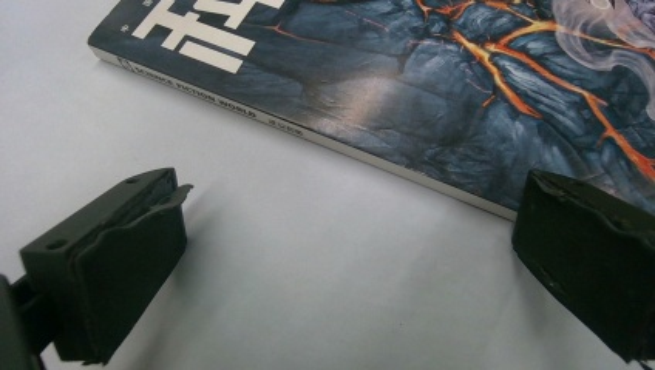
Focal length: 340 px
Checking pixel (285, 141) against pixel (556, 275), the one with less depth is pixel (556, 275).
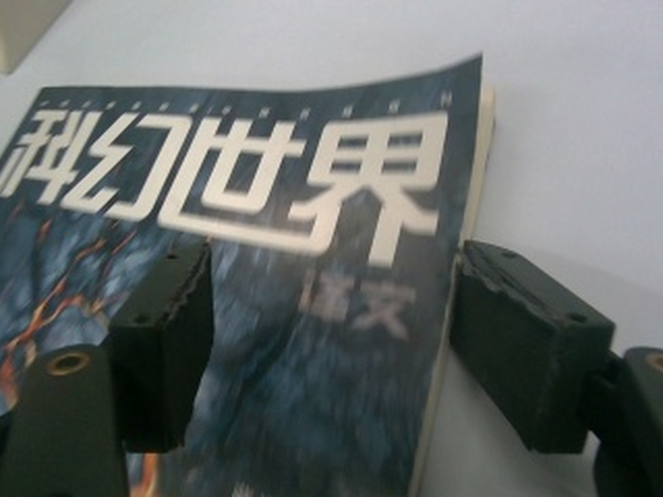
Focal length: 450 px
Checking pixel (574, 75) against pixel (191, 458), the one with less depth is pixel (191, 458).
